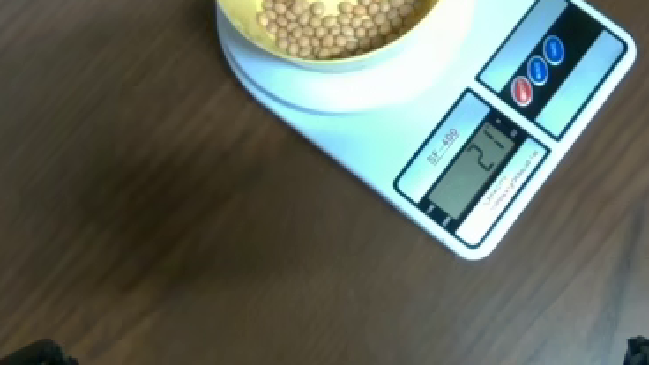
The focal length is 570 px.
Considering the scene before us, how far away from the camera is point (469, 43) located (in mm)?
306

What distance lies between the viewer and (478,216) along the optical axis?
29.2 centimetres

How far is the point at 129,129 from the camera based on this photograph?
351 millimetres

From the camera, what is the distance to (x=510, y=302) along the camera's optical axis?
0.296 m

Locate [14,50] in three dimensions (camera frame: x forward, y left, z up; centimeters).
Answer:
(37.6, 19.9, 8.5)

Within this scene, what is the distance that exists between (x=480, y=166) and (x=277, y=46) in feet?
0.400

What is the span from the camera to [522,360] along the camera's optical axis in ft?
0.949

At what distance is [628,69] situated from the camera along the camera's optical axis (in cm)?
31.1

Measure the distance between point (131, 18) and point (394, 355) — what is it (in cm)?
26.0

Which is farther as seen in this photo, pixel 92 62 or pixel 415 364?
pixel 92 62

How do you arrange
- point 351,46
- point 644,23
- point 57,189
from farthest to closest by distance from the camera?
1. point 57,189
2. point 644,23
3. point 351,46

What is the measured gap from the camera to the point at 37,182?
35.4cm

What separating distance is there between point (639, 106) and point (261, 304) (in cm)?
23.4

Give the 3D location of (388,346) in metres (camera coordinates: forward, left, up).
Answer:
(0.301, -0.034, -0.086)

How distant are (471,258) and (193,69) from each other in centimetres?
19.9

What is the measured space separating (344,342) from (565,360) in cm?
11.4

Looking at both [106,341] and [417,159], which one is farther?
[106,341]

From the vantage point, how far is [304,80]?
0.951ft

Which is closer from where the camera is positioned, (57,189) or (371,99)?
(371,99)

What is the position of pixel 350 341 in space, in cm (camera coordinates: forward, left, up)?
(30.5, -1.4, -8.4)

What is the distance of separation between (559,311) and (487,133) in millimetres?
100

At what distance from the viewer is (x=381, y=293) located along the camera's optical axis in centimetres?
30.8

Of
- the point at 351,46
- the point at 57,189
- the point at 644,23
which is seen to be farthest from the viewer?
the point at 57,189
